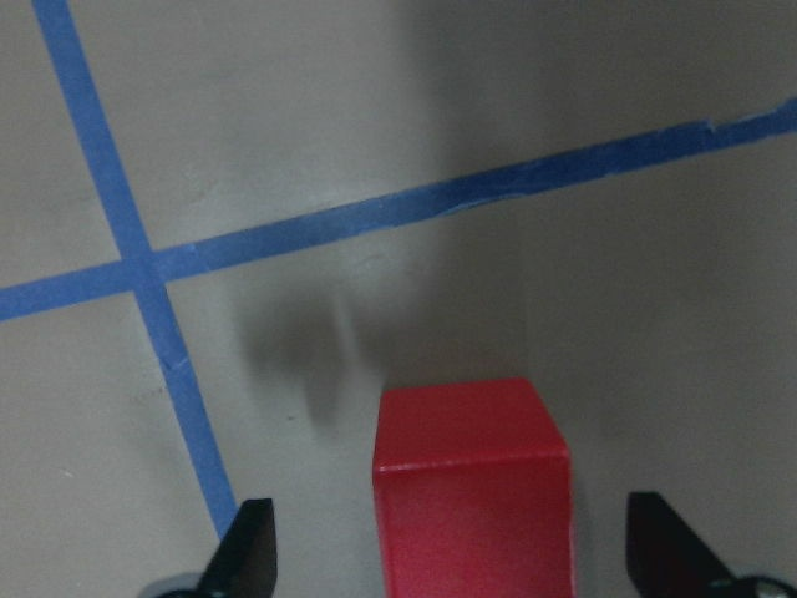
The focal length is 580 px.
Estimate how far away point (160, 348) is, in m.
0.184
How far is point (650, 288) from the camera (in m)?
0.180
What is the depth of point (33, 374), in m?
0.186
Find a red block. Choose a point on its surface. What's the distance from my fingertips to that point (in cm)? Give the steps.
Where the fingertips would meet: at (446, 508), depth ≈ 16.0 cm
Red block: at (471, 460), depth ≈ 14.1 cm
Ahead = object depth − fingertip depth = 14.1 − 16.0 = -1.9 cm
Right of the fingertips ≈ 0.5 cm
Down from the fingertips ≈ -1.9 cm
Straight-line distance = √(ahead² + right² + down²) = √((-1.9)² + 0.5² + (-1.9)²) = 2.7 cm
